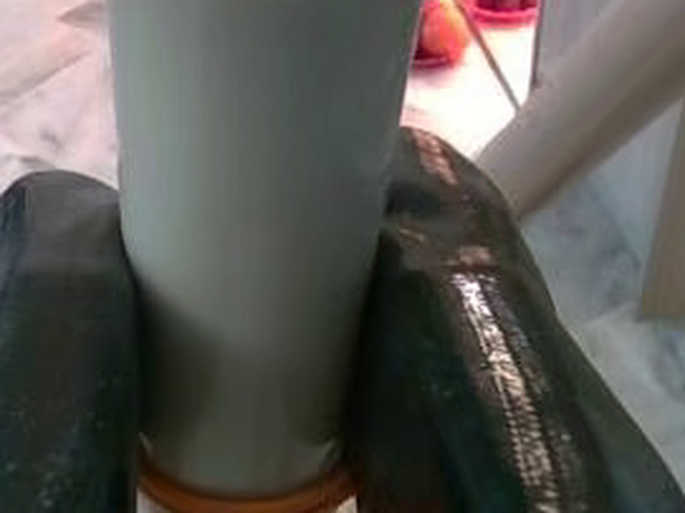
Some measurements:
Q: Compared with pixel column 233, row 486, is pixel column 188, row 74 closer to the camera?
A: yep
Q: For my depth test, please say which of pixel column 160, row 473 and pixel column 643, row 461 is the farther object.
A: pixel column 160, row 473
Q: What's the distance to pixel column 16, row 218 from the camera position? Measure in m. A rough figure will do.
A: 0.09
